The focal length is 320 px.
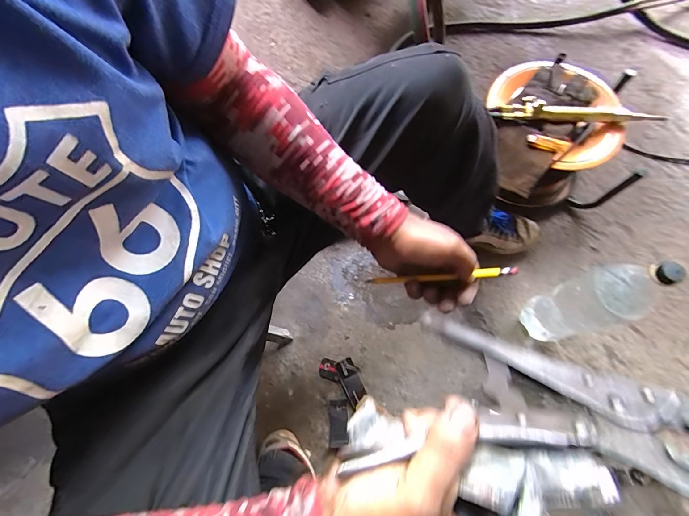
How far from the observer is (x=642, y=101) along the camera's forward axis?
39.09 inches

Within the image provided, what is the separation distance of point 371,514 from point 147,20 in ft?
1.025

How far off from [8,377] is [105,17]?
19.1cm

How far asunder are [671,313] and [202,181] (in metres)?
1.010

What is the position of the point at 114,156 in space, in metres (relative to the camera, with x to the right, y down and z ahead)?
(-0.123, -0.054, 0.173)

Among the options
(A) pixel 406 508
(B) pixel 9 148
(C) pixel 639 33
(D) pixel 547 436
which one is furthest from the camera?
(C) pixel 639 33

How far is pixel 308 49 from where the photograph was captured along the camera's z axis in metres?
1.083

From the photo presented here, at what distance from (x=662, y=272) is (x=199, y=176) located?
1.859 feet

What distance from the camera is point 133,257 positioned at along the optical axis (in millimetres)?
237

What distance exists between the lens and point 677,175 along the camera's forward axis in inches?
34.31

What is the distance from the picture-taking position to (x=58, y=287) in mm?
190

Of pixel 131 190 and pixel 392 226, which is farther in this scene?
pixel 392 226

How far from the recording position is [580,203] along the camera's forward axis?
0.818m

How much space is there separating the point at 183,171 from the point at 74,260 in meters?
0.100

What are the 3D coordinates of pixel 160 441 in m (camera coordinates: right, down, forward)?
(-0.157, 0.157, 0.276)

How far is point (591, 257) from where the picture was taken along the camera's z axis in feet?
2.615

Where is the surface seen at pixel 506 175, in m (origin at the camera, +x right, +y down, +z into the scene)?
(0.339, -0.173, 0.680)

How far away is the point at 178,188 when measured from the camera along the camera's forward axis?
9.97 inches

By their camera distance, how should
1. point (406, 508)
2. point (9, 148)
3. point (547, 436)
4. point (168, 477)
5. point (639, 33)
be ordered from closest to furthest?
point (9, 148)
point (406, 508)
point (547, 436)
point (168, 477)
point (639, 33)

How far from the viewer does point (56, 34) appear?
0.133 meters

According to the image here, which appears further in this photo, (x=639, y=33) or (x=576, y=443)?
(x=639, y=33)

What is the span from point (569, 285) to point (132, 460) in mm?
699

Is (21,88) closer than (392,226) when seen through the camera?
Yes
